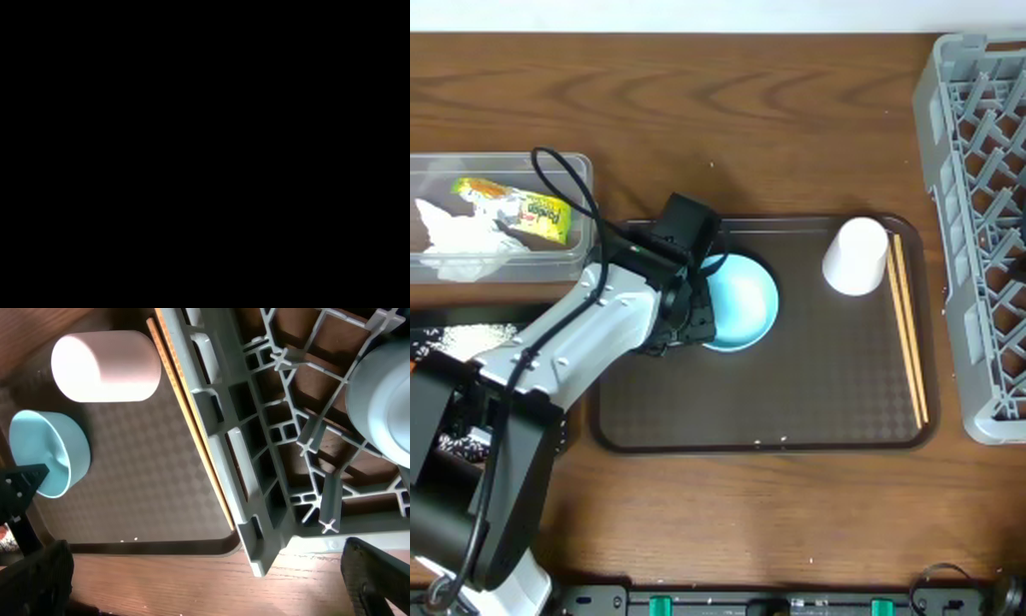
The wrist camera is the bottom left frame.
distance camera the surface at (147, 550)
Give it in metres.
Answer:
0.383
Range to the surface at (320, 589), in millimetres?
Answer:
296
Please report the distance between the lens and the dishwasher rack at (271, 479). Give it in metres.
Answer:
0.248
